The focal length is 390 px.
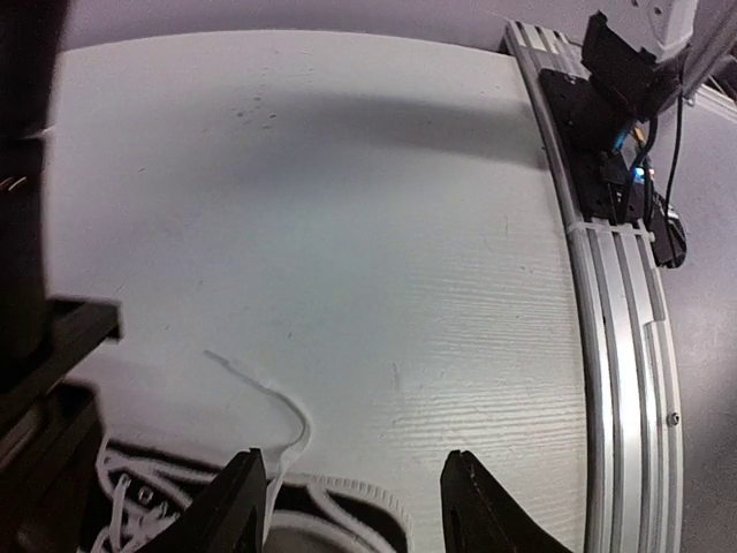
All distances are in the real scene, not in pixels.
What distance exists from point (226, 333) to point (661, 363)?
0.342m

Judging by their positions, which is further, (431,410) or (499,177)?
(499,177)

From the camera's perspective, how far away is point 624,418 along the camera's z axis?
0.234 metres

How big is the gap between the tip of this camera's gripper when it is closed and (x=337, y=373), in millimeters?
161

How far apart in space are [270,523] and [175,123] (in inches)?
13.61

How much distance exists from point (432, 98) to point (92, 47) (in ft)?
1.519

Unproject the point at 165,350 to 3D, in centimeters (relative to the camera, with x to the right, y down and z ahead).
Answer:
(-13.6, 5.7, 25.0)

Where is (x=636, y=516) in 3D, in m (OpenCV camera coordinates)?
(0.208, 0.185, 0.202)

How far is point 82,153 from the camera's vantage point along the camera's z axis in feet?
1.043

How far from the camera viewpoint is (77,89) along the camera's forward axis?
35.9cm

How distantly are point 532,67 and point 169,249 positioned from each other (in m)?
0.436

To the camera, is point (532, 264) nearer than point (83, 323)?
No

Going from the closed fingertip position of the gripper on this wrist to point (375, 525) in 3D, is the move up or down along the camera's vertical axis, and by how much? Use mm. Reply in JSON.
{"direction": "down", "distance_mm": 75}

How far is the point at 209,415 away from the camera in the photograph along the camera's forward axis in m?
0.234

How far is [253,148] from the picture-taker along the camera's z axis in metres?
0.326

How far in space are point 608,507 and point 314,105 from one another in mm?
422

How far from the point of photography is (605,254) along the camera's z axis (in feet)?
0.959

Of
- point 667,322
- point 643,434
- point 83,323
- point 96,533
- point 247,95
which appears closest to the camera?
point 83,323

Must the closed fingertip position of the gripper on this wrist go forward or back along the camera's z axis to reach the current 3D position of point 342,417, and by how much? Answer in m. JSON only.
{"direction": "forward", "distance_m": 0.147}

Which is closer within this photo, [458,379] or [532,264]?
[458,379]

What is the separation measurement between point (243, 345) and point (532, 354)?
8.15 inches

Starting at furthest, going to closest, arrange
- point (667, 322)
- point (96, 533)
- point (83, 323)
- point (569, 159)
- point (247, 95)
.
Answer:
point (247, 95)
point (569, 159)
point (667, 322)
point (96, 533)
point (83, 323)

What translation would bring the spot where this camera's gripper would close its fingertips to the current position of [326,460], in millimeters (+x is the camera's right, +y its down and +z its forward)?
(-21, 69, 135)

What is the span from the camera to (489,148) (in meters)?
0.345

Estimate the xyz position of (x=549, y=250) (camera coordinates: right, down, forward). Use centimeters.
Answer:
(16.1, -1.6, 30.3)

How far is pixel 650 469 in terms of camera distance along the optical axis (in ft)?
0.709

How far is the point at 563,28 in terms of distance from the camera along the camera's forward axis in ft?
1.339
